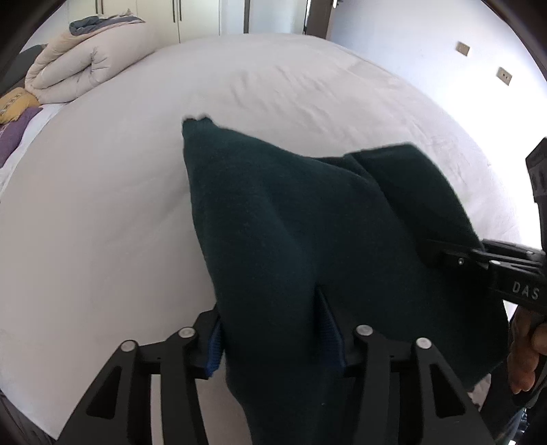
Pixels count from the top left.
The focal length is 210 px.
Compute the depth of the spot at pixel column 304, row 323 in camera coordinates.
Options: 4.2cm | 9.4cm | 6.3cm
Answer: 9.4cm
Given the spot at pixel column 131, row 167 and the spot at pixel column 399, row 228, return the one farther from the camera.
Options: the spot at pixel column 399, row 228 | the spot at pixel column 131, row 167
Answer: the spot at pixel column 131, row 167
Estimate how far from the lens the spot at pixel column 151, row 281 is.
Options: 16.2cm | 28.6cm
Answer: 16.2cm
